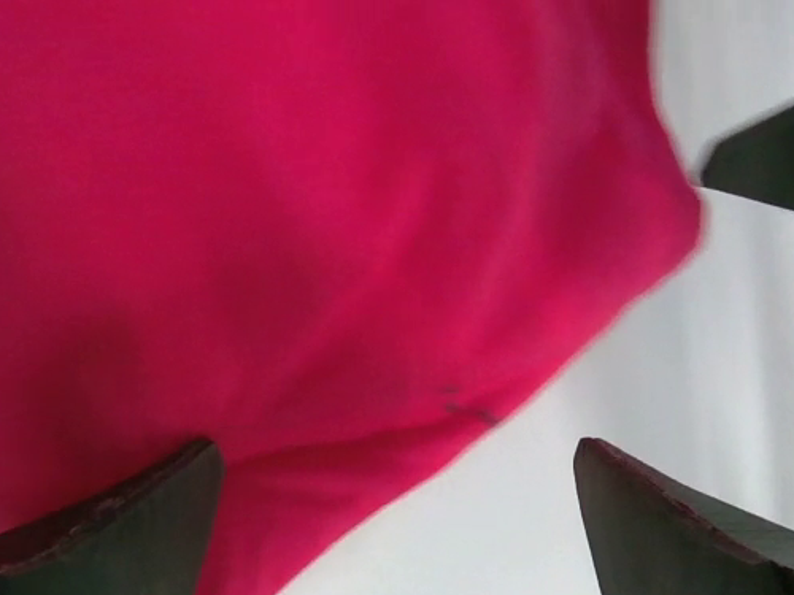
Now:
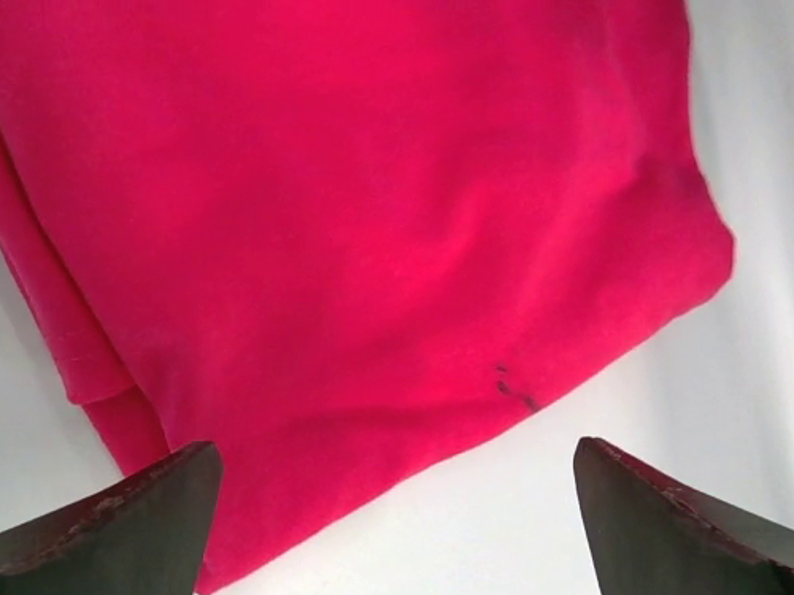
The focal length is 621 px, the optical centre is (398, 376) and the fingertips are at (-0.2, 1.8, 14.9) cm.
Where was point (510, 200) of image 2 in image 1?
[466, 193]
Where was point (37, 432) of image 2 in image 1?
out of view
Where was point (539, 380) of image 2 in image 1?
[495, 390]
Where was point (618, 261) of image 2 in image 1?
[581, 245]
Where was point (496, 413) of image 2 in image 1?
[451, 433]
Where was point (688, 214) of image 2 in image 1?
[654, 184]
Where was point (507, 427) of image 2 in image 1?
[464, 447]
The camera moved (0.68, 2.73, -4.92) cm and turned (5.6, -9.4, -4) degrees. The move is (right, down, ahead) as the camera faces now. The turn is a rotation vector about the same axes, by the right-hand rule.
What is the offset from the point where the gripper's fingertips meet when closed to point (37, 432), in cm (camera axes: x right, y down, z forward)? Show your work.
In image 1: out of view, so can't triangulate
Depth by eye ≈ 16.4 cm
Right of the camera = (x - centre x) * depth / focal length = (37 - 398) * 16.4 / 621 = -9.5 cm
Down from the camera = (y - centre y) * depth / focal length = (432 - 376) * 16.4 / 621 = 1.5 cm
From the fingertips = (right, down, depth) - fingertips = (-9.5, 1.5, 16.4) - (-0.2, 1.8, 14.9) = (-9.3, -0.3, 1.5) cm
Between the fingers? no
